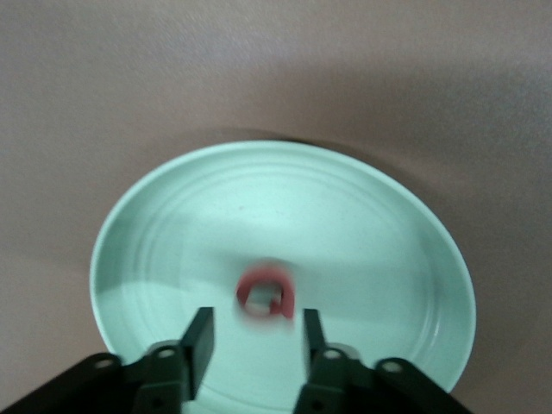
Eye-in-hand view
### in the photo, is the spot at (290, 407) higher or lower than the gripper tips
lower

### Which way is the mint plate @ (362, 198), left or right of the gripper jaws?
right

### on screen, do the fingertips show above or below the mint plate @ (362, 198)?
below

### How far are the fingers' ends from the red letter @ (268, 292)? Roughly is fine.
2 centimetres

